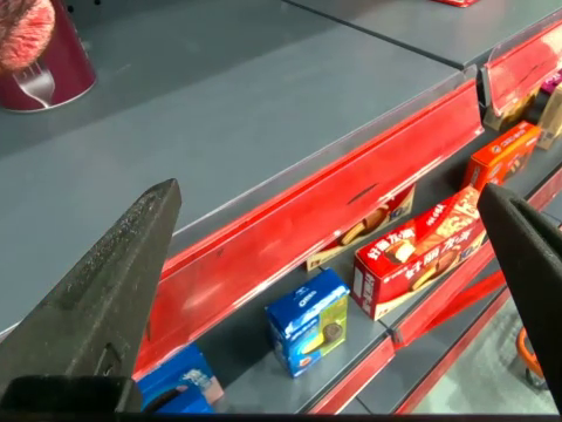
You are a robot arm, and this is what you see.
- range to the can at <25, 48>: 0.24 m
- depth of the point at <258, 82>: 0.27 m
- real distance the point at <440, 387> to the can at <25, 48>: 1.10 m
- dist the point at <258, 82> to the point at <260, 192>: 0.11 m
